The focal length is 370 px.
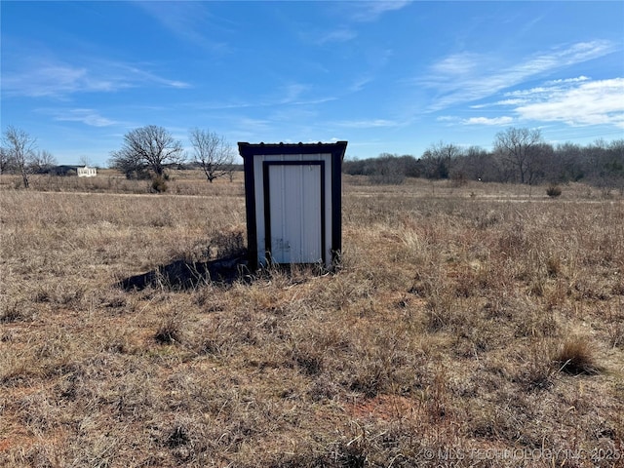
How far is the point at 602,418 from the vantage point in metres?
2.47

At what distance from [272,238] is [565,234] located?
6070mm

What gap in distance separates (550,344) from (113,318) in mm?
4631

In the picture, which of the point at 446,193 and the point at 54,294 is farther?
the point at 446,193

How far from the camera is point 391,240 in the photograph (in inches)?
321

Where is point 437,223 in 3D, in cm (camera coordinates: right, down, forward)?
(338, -28, 990)

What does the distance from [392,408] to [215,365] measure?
158cm

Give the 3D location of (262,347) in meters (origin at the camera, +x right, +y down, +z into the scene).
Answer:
(-0.48, 1.10, 3.55)

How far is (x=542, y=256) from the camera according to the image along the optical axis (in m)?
5.90

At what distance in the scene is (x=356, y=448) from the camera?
85.1 inches

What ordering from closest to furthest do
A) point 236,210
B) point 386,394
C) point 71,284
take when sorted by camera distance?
1. point 386,394
2. point 71,284
3. point 236,210

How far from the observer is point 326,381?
294cm

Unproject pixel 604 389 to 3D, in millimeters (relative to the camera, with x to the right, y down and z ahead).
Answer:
(2269, 1204, 2842)

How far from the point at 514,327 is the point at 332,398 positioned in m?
2.36

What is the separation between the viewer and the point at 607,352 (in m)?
3.45

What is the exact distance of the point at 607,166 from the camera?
37625 mm

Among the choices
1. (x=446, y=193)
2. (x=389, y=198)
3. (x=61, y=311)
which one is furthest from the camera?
(x=446, y=193)

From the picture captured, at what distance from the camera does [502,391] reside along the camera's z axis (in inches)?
110

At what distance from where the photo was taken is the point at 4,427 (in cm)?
246

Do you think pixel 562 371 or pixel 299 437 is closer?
pixel 299 437

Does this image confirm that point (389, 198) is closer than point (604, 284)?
No

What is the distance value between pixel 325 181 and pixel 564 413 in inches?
174

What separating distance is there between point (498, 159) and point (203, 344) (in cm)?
5371
